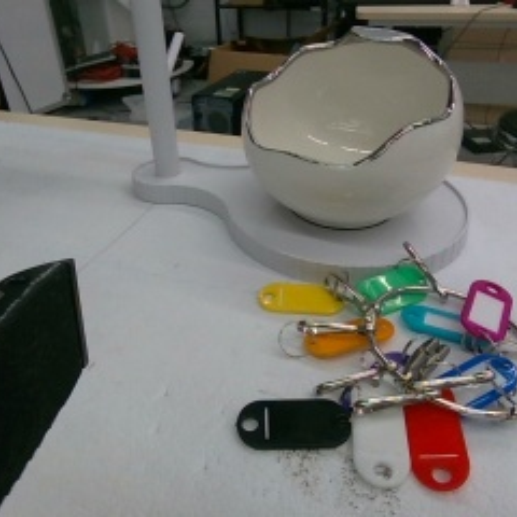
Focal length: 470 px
the yellow tag at x=302, y=298-the egg-shaped white bowl closer to camera - the yellow tag
object width the egg-shaped white bowl - 127 mm
